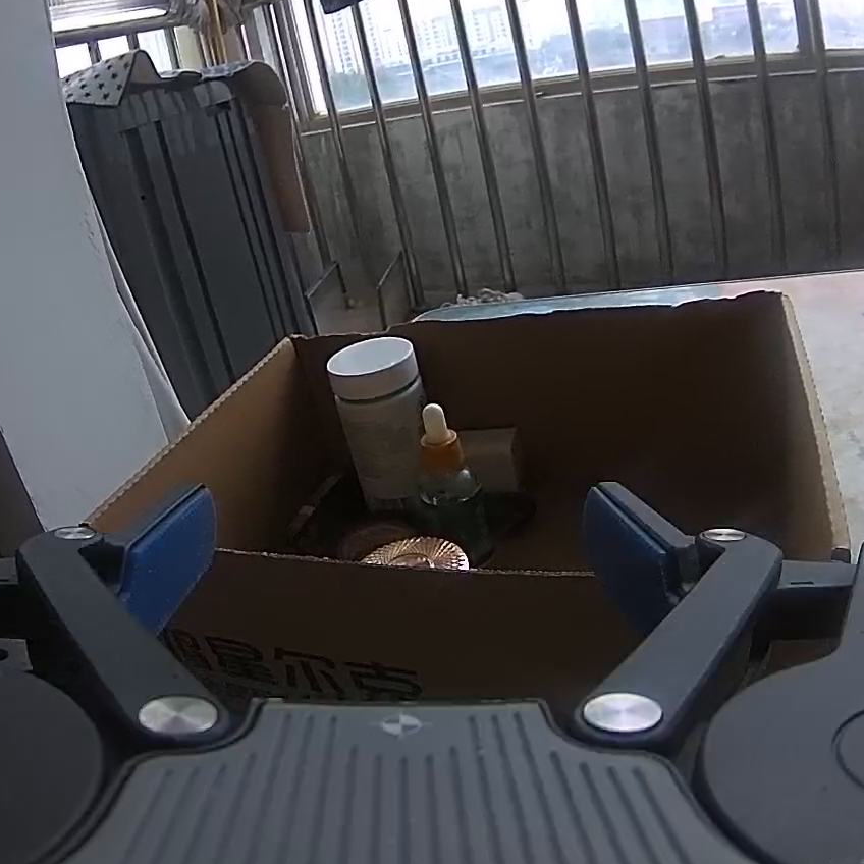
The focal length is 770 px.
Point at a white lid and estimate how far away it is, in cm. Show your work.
Pixel: (376, 366)
Endpoints: (330, 379), (415, 358)
Span in pixels = √((415 − 330)² + (379 − 358)²) = 88 px
True span ≈ 5.2 cm
Distance from the camera = focal length × true span / span in pixels = 770 × 5.2 / 88 = 45.5 cm
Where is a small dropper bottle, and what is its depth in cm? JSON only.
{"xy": [449, 494], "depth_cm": 41.9}
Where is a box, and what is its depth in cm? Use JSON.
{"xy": [693, 402], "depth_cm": 43.9}
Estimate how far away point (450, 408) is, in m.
0.503
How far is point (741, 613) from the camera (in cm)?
7.4
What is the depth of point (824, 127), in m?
1.530
